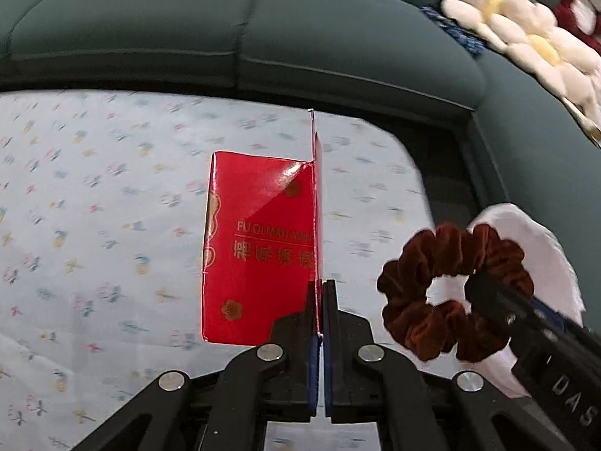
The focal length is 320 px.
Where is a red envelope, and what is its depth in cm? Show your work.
Position in the image: (258, 254)
Edge pixels: (206, 230), (318, 230)
Size in pixels = 318 − 206 = 112 px
True size ≈ 4.8 cm
Depth = focal length × true size ÷ size in pixels = 320 × 4.8 ÷ 112 = 13.7 cm
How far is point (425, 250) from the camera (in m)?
0.148
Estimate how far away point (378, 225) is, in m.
0.342
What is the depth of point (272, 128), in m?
0.377
